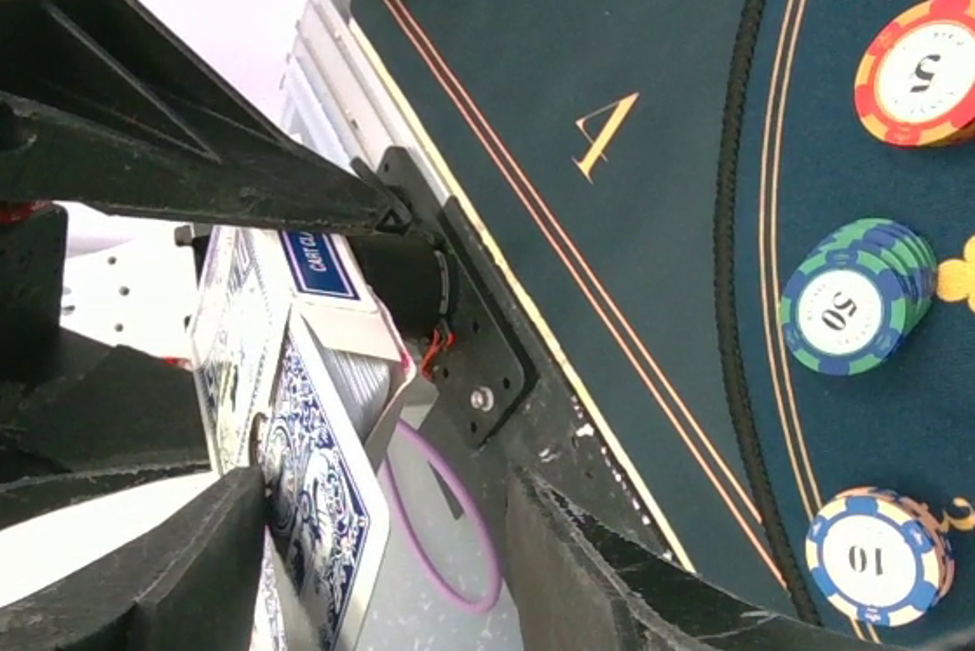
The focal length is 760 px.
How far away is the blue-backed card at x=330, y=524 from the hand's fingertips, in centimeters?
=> 3.3 cm
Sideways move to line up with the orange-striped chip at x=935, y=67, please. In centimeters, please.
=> 15.6 cm to the right
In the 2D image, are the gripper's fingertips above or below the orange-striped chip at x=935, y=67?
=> below
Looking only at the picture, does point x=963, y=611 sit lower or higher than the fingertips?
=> lower
